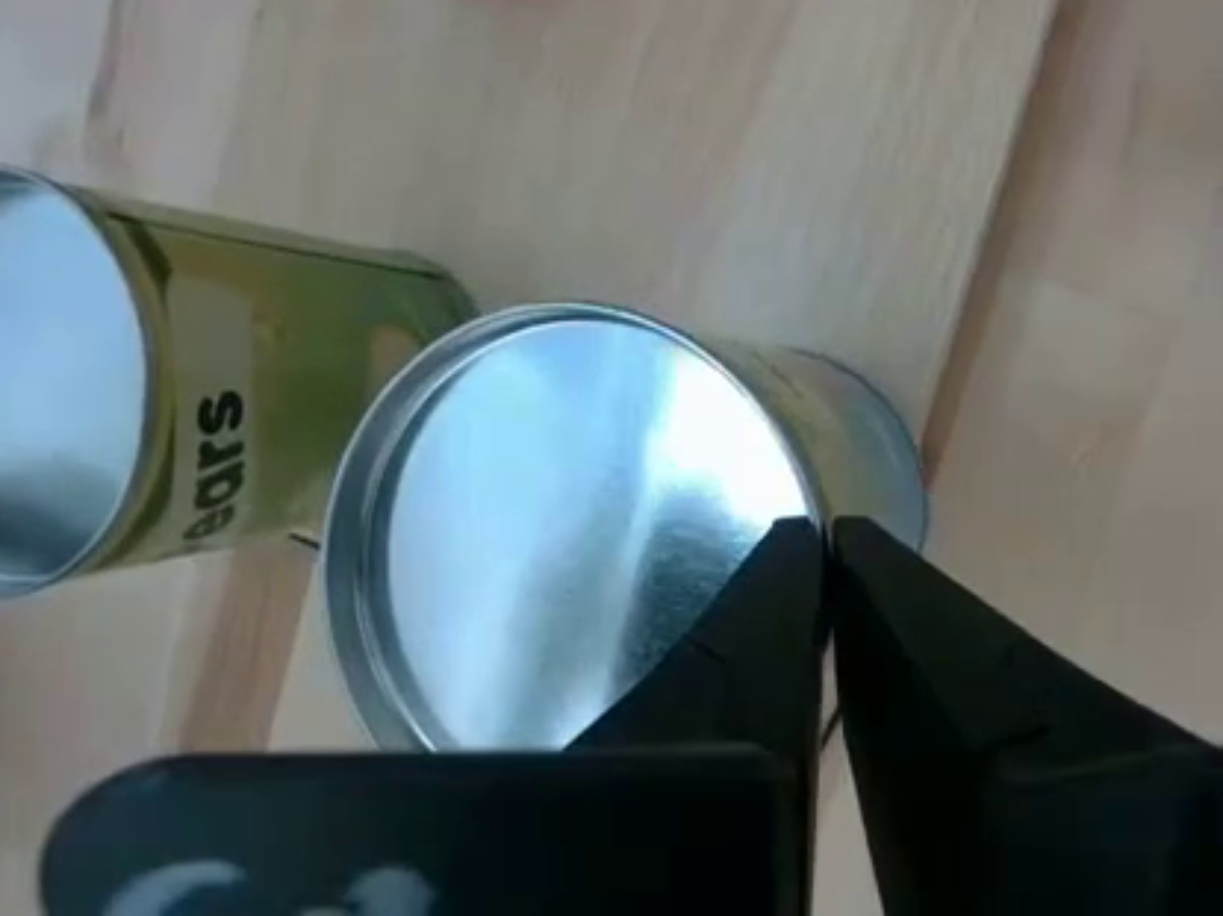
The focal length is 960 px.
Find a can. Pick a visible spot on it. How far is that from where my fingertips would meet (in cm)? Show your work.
Where the fingertips would meet: pixel (823, 562), depth: about 11.0 cm
Can: pixel (113, 357), depth: about 14.8 cm
Ahead = object depth - fingertip depth = 14.8 - 11.0 = 3.8 cm
Right of the fingertips: about -10.7 cm
Down from the fingertips: about -2.5 cm
Total distance = sqrt(ahead^2 + right^2 + down^2) = sqrt(3.8^2 + (-10.7)^2 + (-2.5)^2) = 11.6 cm
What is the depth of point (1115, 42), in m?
0.237
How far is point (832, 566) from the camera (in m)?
0.094
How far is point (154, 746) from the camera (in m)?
0.324
